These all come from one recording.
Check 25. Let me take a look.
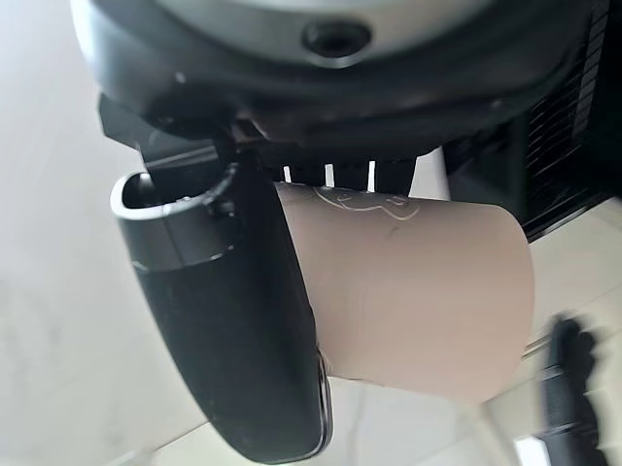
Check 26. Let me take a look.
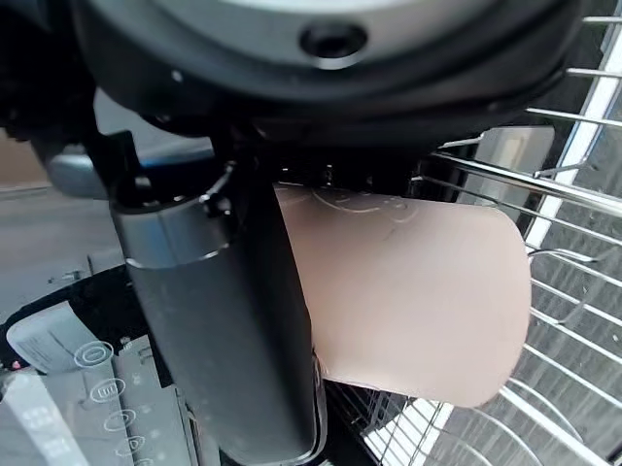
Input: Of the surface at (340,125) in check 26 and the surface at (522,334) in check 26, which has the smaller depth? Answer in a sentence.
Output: Weighing the surface at (340,125) in check 26 against the surface at (522,334) in check 26 for camera distance, the nearer is the surface at (340,125) in check 26.
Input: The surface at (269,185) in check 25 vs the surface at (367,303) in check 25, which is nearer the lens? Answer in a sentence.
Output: Of the surface at (269,185) in check 25 and the surface at (367,303) in check 25, nearest the camera position is the surface at (269,185) in check 25.
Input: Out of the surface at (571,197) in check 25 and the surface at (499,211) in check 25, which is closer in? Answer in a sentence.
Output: The surface at (571,197) in check 25 and the surface at (499,211) in check 25 differ in depth, and the closer of them is the surface at (499,211) in check 25.
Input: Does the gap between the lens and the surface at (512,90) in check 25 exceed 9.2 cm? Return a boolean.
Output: false
